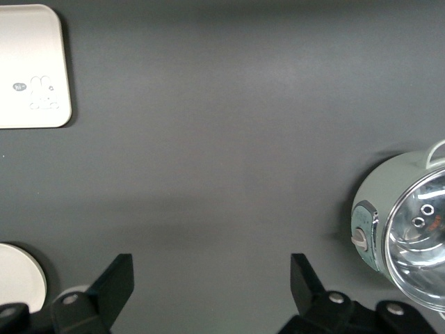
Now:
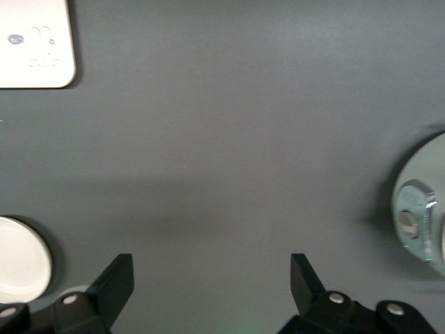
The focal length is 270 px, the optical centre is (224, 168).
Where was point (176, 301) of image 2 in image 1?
[164, 317]
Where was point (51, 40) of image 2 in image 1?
[50, 87]
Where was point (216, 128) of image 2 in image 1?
[195, 159]
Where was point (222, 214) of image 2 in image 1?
[203, 235]
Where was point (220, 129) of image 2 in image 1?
[198, 160]
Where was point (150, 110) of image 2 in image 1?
[137, 145]
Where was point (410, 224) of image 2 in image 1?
[362, 239]
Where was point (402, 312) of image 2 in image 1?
on the gripper
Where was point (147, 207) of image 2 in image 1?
[136, 230]
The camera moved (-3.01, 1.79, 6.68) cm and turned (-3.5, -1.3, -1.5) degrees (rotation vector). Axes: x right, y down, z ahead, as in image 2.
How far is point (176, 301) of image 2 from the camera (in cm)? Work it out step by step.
In image 1: (164, 317)
Lens distortion: small
Without the rotation = (164, 317) rotated by (3.5, 1.3, 1.5) degrees = (169, 294)
Shift in x = 169 - 176 = -7 px, too small to triangulate
Depth: about 56.6 cm
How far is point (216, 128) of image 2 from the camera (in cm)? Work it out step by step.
In image 1: (195, 159)
Lens distortion: small
Without the rotation = (195, 159) rotated by (3.5, 1.3, 1.5) degrees = (202, 142)
Shift in x = 202 - 216 = -14 px
Pixels from centre = 202 - 224 = -22 px
Depth = (focal length * move right - pixels from centre * move ahead) / shift = (270 * (-3.01) - (-22) * 6.68) / (-14) = (-812.7 - (-146.96)) / (-14) = -665.74 / (-14) = 47.6 cm
